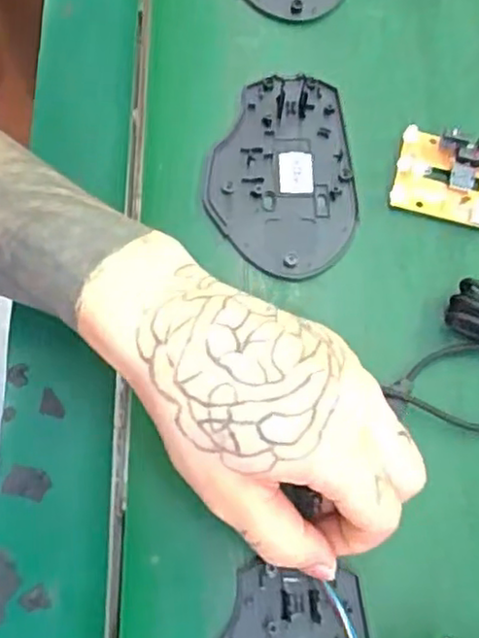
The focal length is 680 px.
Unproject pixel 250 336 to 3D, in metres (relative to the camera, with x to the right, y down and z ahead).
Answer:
(0.004, 0.006, 0.241)

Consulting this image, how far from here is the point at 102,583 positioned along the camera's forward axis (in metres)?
0.280

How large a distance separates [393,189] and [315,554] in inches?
6.99

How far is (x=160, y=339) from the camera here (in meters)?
0.236

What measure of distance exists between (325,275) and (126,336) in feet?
0.407

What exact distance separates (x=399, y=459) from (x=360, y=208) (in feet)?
0.448

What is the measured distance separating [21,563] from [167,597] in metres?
0.062

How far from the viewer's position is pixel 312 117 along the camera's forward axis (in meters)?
0.353

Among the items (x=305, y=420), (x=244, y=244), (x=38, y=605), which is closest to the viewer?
(x=305, y=420)

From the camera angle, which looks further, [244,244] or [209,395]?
[244,244]

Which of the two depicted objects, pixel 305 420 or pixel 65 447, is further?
pixel 65 447

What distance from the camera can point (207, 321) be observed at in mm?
240

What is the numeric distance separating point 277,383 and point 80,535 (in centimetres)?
11.8

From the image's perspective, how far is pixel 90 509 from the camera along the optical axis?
290mm

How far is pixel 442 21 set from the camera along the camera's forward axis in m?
0.382

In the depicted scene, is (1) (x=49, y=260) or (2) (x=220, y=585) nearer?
(1) (x=49, y=260)

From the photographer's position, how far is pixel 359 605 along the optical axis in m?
0.280

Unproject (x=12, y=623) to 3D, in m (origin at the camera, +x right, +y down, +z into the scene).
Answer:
(-0.092, 0.123, 0.274)

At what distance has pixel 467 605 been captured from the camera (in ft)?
0.969

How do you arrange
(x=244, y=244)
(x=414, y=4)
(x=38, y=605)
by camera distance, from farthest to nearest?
(x=414, y=4) → (x=244, y=244) → (x=38, y=605)

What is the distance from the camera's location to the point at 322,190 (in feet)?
1.117

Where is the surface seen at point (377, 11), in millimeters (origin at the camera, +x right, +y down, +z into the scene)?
(77, -171, 381)
